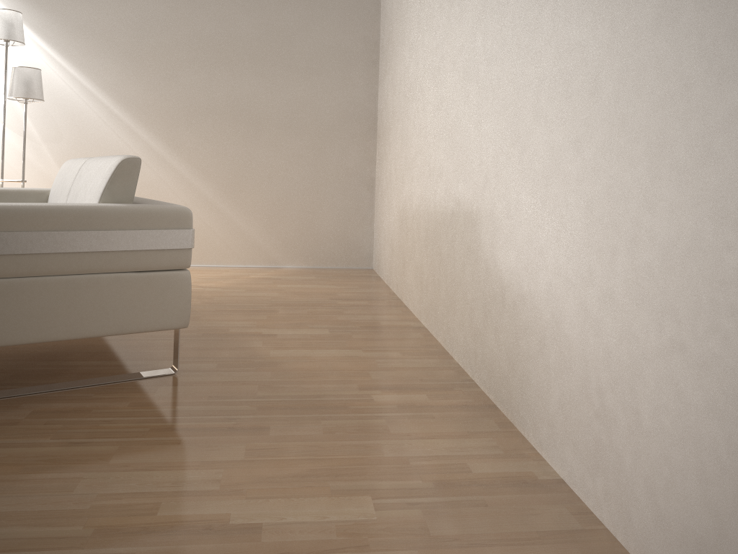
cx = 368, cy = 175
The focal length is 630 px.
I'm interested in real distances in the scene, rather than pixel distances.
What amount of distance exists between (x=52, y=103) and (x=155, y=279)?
3.12m

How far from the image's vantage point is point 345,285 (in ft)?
13.2

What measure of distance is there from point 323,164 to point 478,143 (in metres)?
2.65

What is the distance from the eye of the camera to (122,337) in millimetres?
2586

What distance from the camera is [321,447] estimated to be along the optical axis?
1598 millimetres

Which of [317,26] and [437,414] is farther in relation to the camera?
[317,26]

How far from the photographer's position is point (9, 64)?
447 centimetres

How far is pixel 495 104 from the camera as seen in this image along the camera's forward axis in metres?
2.04

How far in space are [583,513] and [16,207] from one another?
163cm

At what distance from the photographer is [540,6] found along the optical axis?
5.56ft

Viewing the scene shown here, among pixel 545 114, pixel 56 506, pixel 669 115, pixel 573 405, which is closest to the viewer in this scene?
pixel 669 115

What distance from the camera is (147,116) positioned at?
4.59 m

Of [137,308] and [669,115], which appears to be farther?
[137,308]

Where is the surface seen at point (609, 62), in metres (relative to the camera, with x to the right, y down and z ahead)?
(0.50, -0.24, 1.31)

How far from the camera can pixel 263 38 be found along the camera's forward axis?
4.70m

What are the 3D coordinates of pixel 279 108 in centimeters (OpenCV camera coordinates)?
(-66, -50, 471)

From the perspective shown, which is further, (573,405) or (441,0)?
(441,0)

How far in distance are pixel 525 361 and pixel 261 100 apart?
340cm

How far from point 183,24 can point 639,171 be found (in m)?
4.06

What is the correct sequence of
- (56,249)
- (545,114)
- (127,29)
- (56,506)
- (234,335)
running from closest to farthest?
(56,506) < (545,114) < (56,249) < (234,335) < (127,29)

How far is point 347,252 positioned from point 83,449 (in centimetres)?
328

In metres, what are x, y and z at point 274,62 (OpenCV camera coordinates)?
(-0.71, -0.85, 4.70)

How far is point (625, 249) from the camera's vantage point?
1229mm
